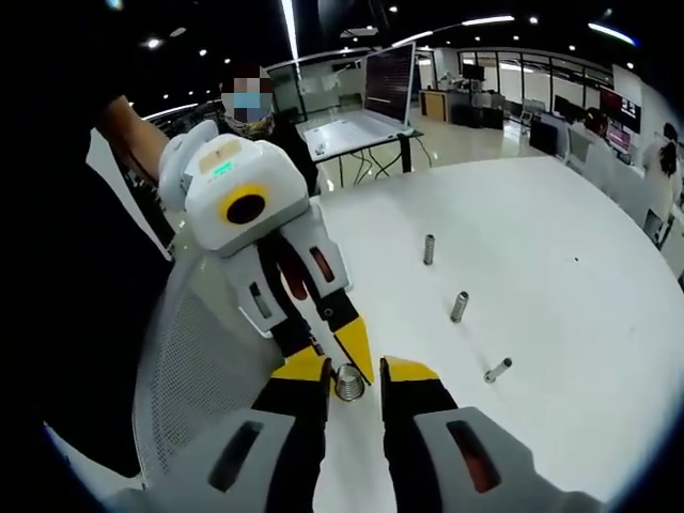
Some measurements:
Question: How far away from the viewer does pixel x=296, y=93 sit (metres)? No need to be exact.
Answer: About 4.39 metres

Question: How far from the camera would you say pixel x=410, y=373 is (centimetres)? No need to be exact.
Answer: About 9 centimetres

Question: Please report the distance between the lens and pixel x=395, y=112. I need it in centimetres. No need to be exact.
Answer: About 49 centimetres

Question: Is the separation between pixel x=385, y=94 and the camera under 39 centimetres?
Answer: Nope

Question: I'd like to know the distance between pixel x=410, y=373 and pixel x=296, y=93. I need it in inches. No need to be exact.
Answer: About 243 inches

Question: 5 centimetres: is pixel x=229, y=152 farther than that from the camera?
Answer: Yep

